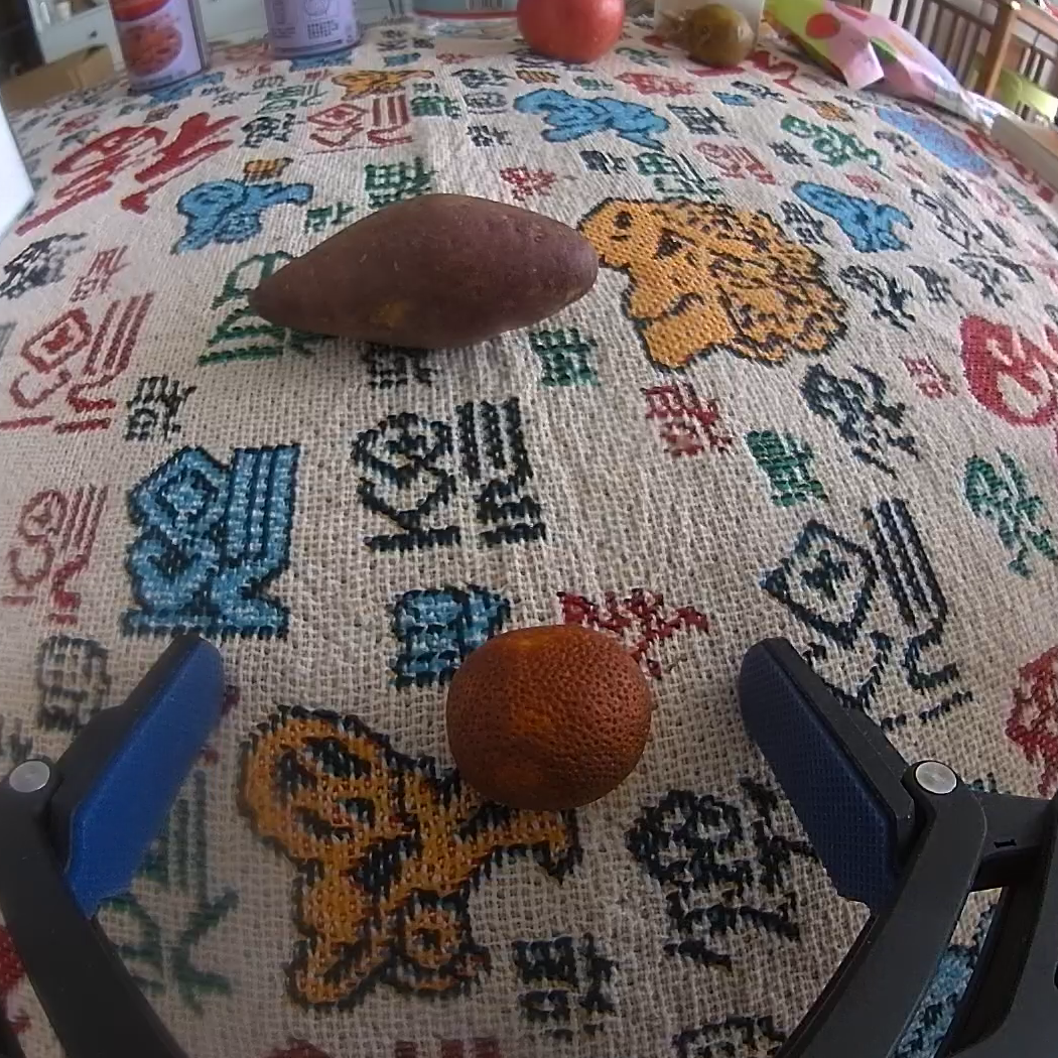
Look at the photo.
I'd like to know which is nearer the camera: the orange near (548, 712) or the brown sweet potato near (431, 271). the orange
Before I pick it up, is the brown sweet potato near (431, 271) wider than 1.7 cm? yes
